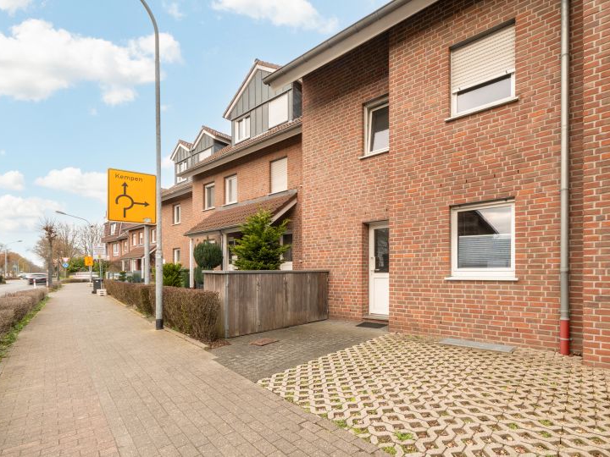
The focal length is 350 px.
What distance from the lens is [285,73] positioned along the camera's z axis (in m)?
9.62

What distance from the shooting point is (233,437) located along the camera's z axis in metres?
3.27

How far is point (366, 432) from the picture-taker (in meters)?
3.08

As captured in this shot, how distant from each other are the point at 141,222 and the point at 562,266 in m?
10.1

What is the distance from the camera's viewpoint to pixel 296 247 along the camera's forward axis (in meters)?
11.0

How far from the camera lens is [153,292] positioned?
11040 millimetres

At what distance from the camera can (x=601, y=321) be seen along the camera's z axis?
4199 millimetres

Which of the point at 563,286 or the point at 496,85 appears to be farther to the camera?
the point at 496,85

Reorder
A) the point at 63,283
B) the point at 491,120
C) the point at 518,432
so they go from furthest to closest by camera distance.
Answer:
1. the point at 63,283
2. the point at 491,120
3. the point at 518,432

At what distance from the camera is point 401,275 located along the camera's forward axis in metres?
6.91

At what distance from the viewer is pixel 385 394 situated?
3.80m

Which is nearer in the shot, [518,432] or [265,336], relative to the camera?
[518,432]

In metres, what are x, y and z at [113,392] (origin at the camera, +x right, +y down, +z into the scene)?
(-2.35, 2.03, 4.69)

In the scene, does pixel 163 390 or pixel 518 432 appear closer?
pixel 518 432

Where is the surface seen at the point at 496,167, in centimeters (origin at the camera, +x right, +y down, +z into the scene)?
(321, -101, 559)

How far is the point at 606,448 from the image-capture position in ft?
8.14

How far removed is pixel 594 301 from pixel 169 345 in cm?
707

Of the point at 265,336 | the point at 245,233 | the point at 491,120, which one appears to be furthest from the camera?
the point at 245,233

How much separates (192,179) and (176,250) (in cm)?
493

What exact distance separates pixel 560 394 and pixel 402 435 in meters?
1.89

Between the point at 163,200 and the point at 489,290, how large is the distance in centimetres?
2068

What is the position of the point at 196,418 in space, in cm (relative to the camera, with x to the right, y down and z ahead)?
(-107, 191, 371)

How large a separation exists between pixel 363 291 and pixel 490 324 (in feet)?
10.5
